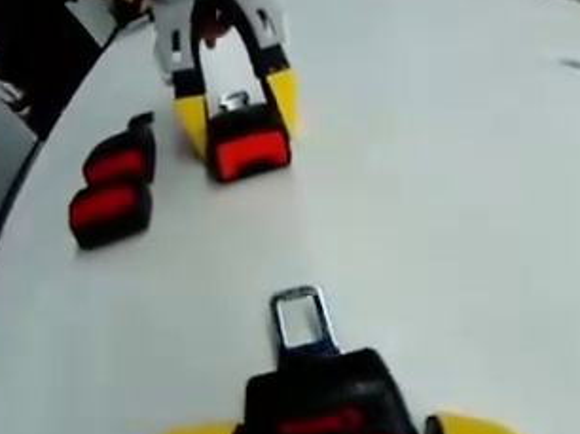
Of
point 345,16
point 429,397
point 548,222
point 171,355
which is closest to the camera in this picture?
point 429,397

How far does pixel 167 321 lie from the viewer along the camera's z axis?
175mm

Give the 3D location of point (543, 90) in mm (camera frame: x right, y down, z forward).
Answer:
(237, -126, 313)

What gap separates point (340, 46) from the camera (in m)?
0.47

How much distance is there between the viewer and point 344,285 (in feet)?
0.57

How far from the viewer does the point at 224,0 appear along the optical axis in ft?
0.90

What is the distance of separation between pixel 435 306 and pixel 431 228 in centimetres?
4.9

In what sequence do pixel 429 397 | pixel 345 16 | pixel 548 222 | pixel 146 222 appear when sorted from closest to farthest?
pixel 429 397, pixel 548 222, pixel 146 222, pixel 345 16

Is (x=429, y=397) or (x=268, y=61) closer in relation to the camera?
(x=429, y=397)

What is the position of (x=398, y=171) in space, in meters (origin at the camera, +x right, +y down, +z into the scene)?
(0.066, -0.028, 0.236)

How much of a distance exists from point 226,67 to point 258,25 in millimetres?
219

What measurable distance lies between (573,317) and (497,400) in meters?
0.06

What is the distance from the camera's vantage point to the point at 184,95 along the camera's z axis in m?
0.27

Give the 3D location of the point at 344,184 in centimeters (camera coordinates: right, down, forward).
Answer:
(3.1, -1.9, 23.3)

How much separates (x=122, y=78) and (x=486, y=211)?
0.57 metres

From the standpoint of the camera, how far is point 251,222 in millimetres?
220

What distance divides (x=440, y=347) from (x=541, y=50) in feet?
1.52

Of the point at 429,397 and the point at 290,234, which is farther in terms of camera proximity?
the point at 290,234

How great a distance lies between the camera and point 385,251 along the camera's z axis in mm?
186

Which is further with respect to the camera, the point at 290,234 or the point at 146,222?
the point at 146,222

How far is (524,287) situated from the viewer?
0.15 m

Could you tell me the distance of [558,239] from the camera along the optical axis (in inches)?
6.70

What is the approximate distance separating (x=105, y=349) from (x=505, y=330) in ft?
0.58
